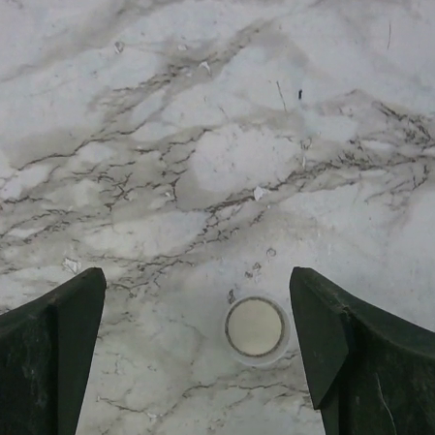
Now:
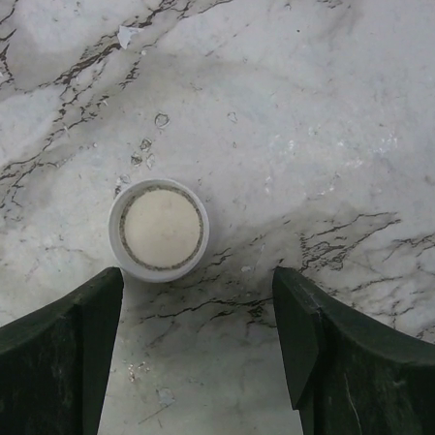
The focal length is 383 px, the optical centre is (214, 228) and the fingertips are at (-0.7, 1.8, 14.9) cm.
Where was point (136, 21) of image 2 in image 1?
[268, 186]
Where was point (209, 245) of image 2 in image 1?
[285, 345]
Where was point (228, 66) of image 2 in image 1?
[321, 229]
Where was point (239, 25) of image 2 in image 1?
[334, 206]
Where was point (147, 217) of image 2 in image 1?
[246, 317]
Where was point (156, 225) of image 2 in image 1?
[251, 323]
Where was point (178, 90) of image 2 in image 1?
[286, 236]
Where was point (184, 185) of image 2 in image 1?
[277, 301]
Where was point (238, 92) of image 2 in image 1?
[325, 247]
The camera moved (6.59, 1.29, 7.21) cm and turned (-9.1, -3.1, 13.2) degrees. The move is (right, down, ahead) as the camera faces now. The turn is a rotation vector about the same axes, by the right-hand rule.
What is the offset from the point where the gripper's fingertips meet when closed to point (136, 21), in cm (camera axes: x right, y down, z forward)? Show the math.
Same point in image 1: (268, 186)
Lens distortion: small
With the camera's turn undone = (268, 186) rotated by (9.1, 3.1, -13.2) degrees = (273, 108)
Shift in x = 273 - 136 = 137 px
Pixels from centre = 273 - 214 = 59 px
Depth = (focal length * move right - pixels from centre * move ahead) / shift = (383 * 6.59 - 59 * 7.21) / 137 = (2523.97 - 425.39) / 137 = 2098.58 / 137 = 15.3 cm
Right of the camera ~ -3.2 cm
Down from the camera ~ -8.4 cm
Offset = (right, down, depth) - fingertips = (-3.2, -8.4, 15.3) - (-0.7, 1.8, 14.9) = (-2.5, -10.2, 0.4) cm
Is that point where the fingertips would close? no
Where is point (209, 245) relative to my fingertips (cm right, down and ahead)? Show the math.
Same point in image 1: (285, 345)
Lens distortion: small
With the camera's turn undone = (285, 345) rotated by (9.1, 3.1, -13.2) degrees = (322, 262)
Shift in x = 322 - 209 = 113 px
Pixels from centre = 322 - 214 = 108 px
Depth = (focal length * move right - pixels from centre * move ahead) / shift = (383 * 6.59 - 108 * 7.21) / 113 = (2523.97 - 778.68) / 113 = 1745.29 / 113 = 15.4 cm
Right of the camera = (x - centre x) * depth / focal length = (209 - 214) * 15.4 / 383 = -0.2 cm
Down from the camera = (y - centre y) * depth / focal length = (245 - 228) * 15.4 / 383 = 0.7 cm
Offset = (right, down, depth) - fingertips = (-0.2, 0.7, 15.4) - (-0.7, 1.8, 14.9) = (0.5, -1.1, 0.5) cm
Is that point where the fingertips would close? maybe
